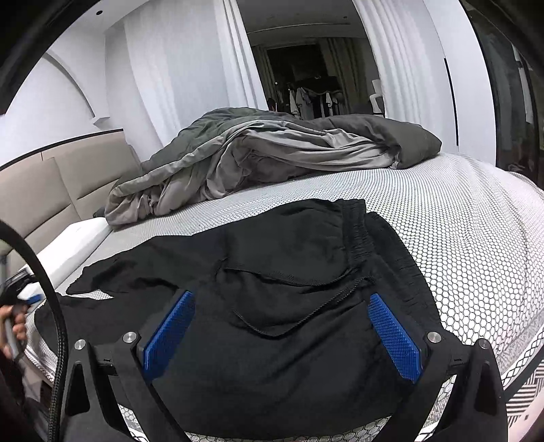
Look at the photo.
From the lens, the rumpled grey duvet at [272, 163] is about 0.737 m away.
Of point [302, 353] and the black pants at [289, 272], the one sitting further away is the black pants at [289, 272].
From the lens, point [198, 185] is about 0.752 m away.
Between point [152, 172] and point [203, 242], the one more in the foreground is point [203, 242].
The camera sees point [301, 86] at a depth of 2.890 m.
In camera coordinates, point [305, 301] has a depth of 0.198 m.
The direct distance between the black pants at [289, 272] and the rumpled grey duvet at [272, 163] works out to 0.578 m.
